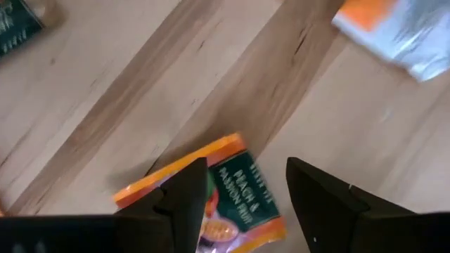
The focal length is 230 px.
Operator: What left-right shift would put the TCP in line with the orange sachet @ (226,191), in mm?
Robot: Left by 11 millimetres.
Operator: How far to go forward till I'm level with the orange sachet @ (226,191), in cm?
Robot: 0.7 centimetres.
